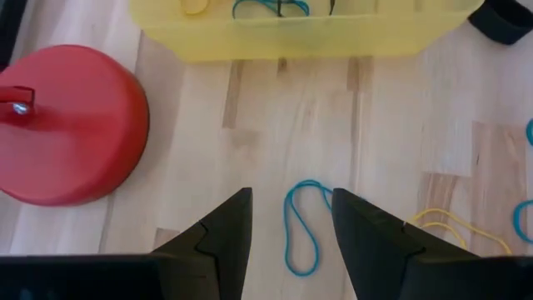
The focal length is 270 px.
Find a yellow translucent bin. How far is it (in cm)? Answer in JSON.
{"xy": [372, 27], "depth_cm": 19.7}
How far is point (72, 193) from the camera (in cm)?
21.6
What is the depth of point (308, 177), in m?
0.234
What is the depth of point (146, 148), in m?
0.248
